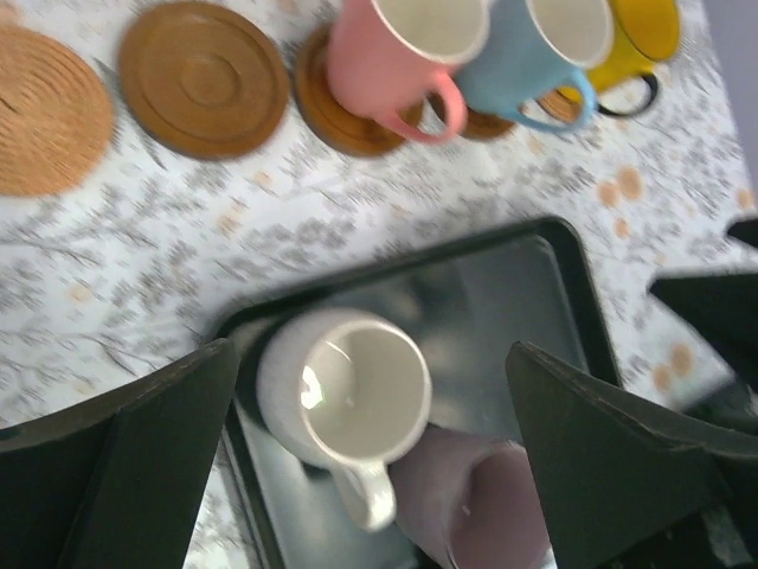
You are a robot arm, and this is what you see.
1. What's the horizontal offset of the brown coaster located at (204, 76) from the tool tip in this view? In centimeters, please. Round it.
12 centimeters to the left
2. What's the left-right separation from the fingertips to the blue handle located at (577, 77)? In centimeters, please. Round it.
14 centimeters to the right
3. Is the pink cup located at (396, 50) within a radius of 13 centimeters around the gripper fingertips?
no
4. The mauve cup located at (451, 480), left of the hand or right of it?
right
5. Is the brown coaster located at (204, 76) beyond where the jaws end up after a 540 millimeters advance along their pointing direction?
no
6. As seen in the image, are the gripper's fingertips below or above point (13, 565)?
above
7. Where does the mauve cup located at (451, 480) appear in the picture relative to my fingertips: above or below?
below
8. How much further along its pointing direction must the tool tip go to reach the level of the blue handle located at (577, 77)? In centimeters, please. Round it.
24 centimeters
